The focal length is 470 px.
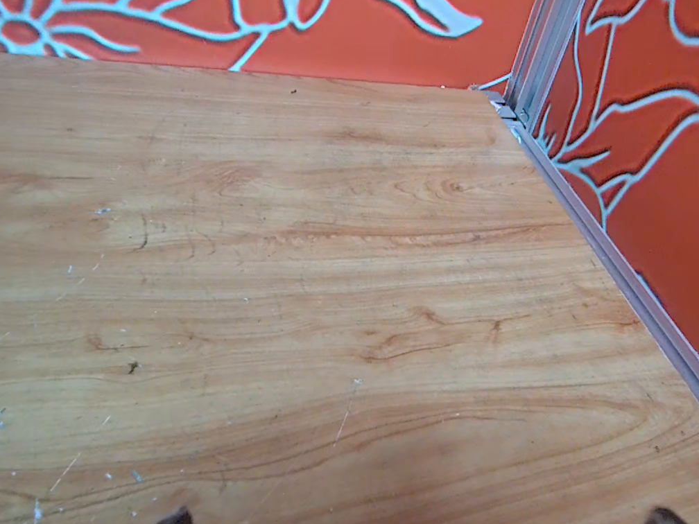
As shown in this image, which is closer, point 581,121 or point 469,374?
point 469,374

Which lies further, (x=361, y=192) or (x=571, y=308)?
(x=361, y=192)

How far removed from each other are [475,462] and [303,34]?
1.256ft

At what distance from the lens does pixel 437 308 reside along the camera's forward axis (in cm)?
26.2

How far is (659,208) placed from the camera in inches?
13.81

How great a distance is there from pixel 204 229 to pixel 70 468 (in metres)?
0.133

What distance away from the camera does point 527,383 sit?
233 mm

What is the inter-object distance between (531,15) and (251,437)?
46.0cm

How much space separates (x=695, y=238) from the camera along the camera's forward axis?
0.318 m

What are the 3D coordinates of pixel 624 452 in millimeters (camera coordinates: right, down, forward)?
(135, 87, 210)

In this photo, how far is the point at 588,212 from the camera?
16.87 inches

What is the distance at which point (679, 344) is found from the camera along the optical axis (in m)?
0.323

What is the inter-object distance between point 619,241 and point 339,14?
1.059 ft

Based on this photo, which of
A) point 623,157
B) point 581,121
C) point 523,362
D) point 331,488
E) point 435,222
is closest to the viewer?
point 331,488

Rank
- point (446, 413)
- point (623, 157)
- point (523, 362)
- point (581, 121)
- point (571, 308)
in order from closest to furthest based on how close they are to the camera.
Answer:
point (446, 413) < point (523, 362) < point (571, 308) < point (623, 157) < point (581, 121)

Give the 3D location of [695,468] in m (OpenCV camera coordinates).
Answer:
(0.171, 0.096, 0.206)

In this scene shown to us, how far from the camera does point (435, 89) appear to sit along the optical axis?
45.2cm

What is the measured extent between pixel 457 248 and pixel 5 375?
0.233 meters

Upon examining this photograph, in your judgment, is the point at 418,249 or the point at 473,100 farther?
the point at 473,100

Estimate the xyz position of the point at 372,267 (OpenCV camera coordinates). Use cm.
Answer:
(1.5, 0.3, 27.9)

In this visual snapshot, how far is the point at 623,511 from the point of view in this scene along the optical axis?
0.191 meters

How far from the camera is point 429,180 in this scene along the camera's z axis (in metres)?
0.347

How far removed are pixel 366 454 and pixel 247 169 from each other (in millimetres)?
201
